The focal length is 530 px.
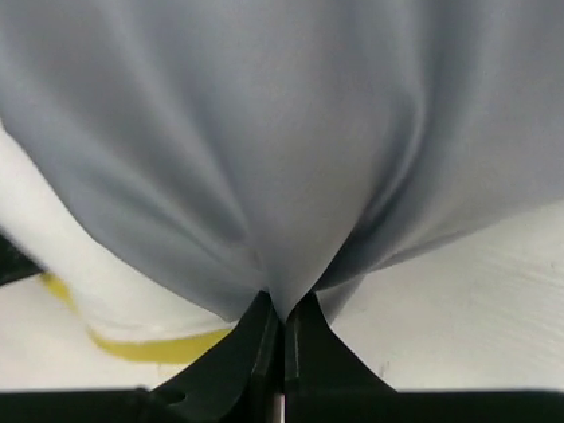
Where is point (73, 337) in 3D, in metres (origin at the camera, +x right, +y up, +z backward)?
(-0.120, -0.073, -0.309)

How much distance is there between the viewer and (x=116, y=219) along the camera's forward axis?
0.648 feet

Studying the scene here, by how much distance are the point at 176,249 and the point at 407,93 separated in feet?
0.321

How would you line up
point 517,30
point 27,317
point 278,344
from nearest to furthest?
point 278,344 < point 517,30 < point 27,317

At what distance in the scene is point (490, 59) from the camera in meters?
0.179

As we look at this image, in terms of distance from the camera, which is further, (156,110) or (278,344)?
(156,110)

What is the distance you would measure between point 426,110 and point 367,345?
0.112 m

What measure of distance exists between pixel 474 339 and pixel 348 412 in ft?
0.684

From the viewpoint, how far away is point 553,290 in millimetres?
209

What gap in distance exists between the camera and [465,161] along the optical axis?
0.184 metres

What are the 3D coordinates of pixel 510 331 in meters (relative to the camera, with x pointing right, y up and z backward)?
(0.095, -0.050, -0.215)

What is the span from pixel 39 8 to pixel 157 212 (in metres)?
0.121

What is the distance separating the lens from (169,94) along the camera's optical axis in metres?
0.212

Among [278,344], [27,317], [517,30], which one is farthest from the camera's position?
[27,317]

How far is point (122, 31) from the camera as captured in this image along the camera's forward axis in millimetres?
228

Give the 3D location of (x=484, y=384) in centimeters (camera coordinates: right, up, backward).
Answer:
(8.6, -7.4, -22.0)

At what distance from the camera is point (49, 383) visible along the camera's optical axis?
0.319m

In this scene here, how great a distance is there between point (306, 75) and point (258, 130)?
0.088 feet

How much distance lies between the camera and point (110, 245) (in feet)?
0.654

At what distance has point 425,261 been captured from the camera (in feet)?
0.749

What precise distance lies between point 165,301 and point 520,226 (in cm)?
15.2

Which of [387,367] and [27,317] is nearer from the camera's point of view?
[387,367]

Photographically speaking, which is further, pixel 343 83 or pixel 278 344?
pixel 343 83
